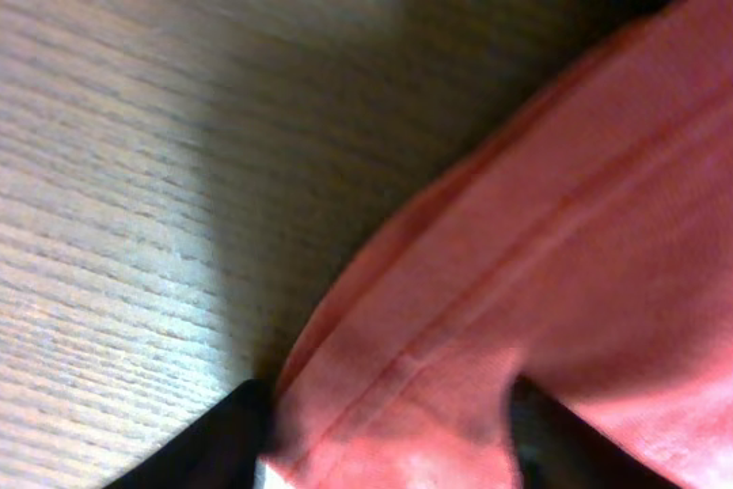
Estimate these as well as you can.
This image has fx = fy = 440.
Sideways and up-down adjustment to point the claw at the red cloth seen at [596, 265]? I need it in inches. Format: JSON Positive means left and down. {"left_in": -1.5, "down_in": -1.4}
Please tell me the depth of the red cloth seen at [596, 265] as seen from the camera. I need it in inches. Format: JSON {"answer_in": 3.0}
